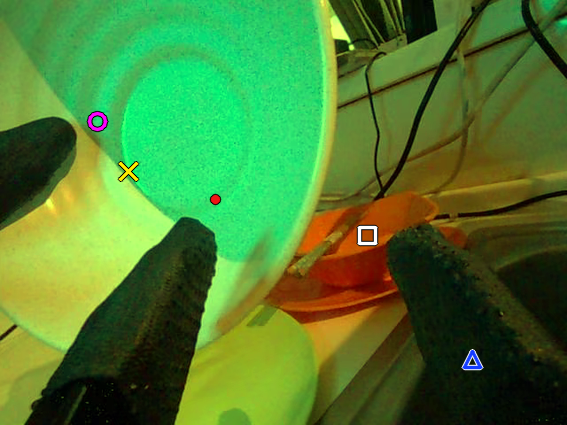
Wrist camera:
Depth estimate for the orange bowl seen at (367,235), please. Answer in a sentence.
The distance between the camera and the orange bowl seen at (367,235) comes out to 44.1 cm.
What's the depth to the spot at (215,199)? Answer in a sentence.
The camera is separated from the spot at (215,199) by 15.6 cm.
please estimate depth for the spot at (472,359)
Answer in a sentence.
The range from the camera to the spot at (472,359) is 6.7 cm.
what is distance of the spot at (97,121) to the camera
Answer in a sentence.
From the lens, the spot at (97,121) is about 16.8 cm away.
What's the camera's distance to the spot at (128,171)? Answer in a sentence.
The spot at (128,171) has a depth from the camera of 16.9 cm.
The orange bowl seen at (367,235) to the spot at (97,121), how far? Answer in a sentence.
The 3D distance between the orange bowl seen at (367,235) and the spot at (97,121) comes to 34.2 cm.
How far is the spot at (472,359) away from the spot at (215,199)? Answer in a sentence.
The spot at (472,359) and the spot at (215,199) are 11.5 cm apart.
